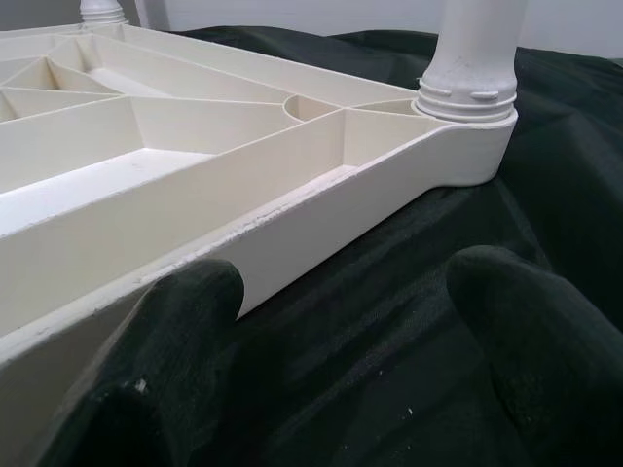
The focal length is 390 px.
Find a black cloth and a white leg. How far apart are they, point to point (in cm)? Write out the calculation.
Black cloth: at (360, 367), depth ≈ 11.6 cm
White leg: at (468, 85), depth ≈ 17.6 cm
Difference across the image ≈ 12.0 cm
Depth difference = 17.6 - 11.6 = 6.0 cm
Straight-line distance = √(difference across the image² + depth difference²) = √(12.0² + 6.0²) = 13.4 cm
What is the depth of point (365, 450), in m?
0.096
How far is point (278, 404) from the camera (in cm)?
10.6
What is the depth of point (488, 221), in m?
0.178
